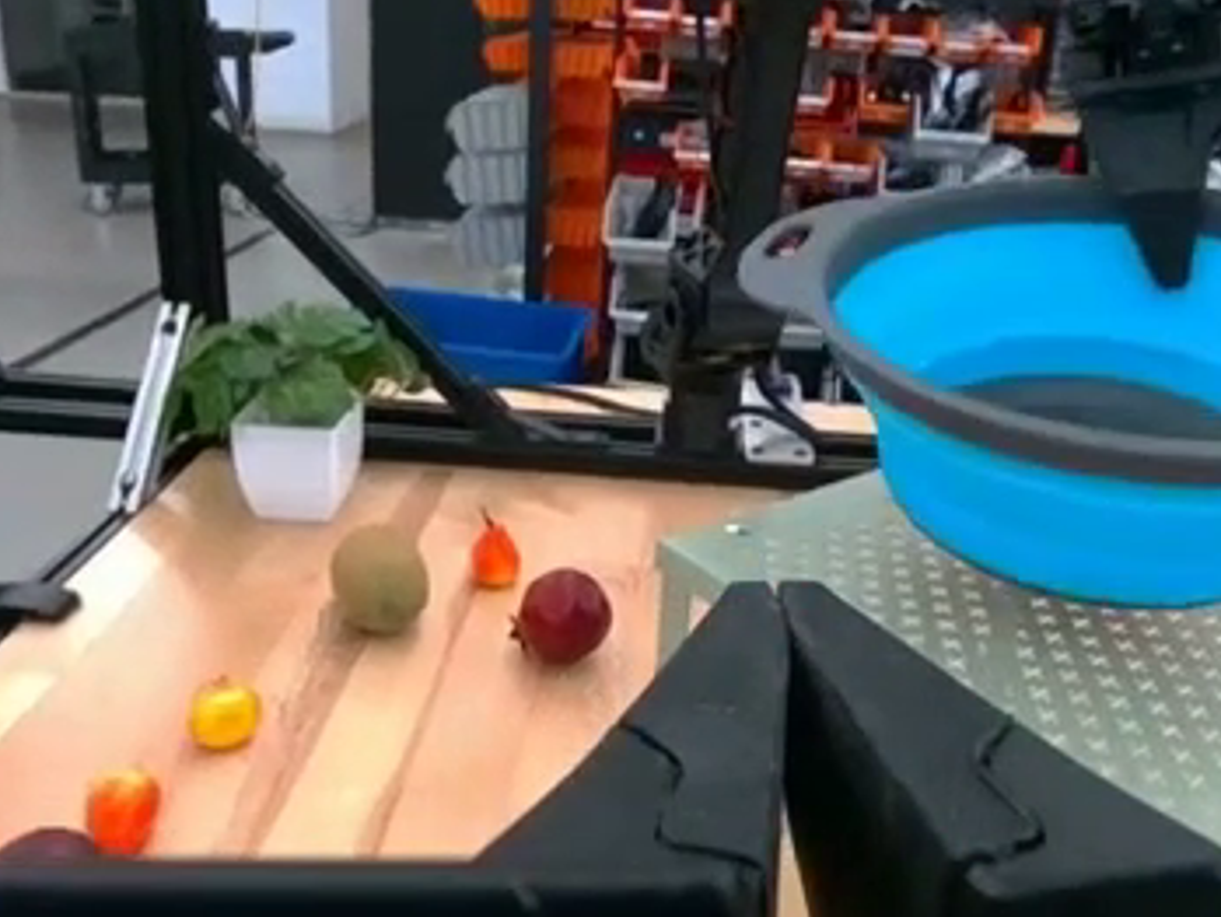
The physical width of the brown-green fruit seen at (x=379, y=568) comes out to 49 mm.
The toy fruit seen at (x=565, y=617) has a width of 48 mm.
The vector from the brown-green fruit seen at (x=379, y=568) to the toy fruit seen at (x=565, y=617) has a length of 104 mm.
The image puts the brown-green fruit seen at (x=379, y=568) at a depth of 597 mm.
